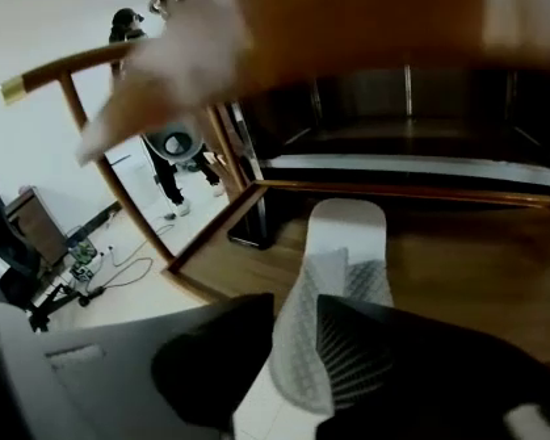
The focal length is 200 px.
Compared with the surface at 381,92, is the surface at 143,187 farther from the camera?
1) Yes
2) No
1
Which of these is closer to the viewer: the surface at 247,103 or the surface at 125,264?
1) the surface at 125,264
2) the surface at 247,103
2
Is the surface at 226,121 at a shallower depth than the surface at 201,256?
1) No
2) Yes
1
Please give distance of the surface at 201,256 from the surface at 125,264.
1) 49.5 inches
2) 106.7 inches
1
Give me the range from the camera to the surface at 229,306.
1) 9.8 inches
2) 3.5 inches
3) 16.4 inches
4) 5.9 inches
2
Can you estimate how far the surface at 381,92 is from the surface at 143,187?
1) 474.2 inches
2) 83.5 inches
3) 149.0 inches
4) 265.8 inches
2
